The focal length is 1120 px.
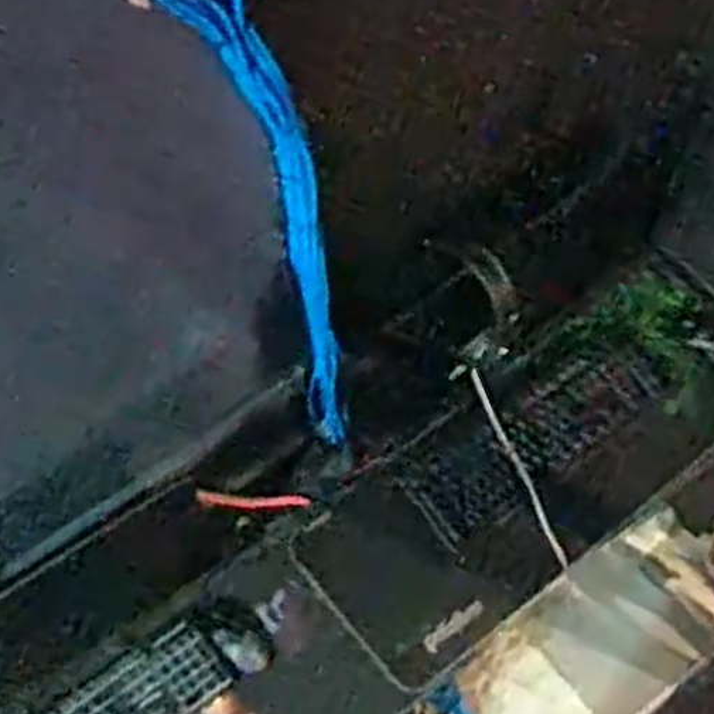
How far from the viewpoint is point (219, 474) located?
60.97 inches

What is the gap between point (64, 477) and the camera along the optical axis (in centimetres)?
131.0

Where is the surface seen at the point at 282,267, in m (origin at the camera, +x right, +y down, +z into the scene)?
(-0.090, -0.107, 1.364)

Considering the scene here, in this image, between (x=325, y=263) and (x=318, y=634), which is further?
(x=318, y=634)

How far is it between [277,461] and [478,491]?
0.999ft

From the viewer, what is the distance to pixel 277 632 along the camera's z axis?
158.5 centimetres

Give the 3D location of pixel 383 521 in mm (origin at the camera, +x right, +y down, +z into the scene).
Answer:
(41, 246, 1673)

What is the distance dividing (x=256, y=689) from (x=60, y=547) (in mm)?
371

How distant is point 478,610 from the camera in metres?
1.649

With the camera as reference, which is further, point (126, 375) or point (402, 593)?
point (402, 593)

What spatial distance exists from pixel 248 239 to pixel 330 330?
0.258m

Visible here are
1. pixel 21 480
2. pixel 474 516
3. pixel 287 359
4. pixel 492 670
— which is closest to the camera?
pixel 21 480

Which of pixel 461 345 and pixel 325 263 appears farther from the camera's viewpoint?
pixel 461 345

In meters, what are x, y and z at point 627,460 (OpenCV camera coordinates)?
(0.401, 0.154, 1.667)

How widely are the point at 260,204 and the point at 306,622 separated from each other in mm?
655

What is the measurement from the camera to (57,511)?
52.89 inches

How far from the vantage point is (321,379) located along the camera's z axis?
1563 millimetres

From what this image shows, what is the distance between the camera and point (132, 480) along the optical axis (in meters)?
1.416

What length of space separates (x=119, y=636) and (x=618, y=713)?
123.6 cm

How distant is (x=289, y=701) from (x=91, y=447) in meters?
0.508

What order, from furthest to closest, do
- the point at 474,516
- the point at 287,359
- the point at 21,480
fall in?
the point at 474,516, the point at 287,359, the point at 21,480

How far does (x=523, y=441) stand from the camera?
168.3cm

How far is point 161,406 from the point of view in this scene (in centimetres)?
138.1
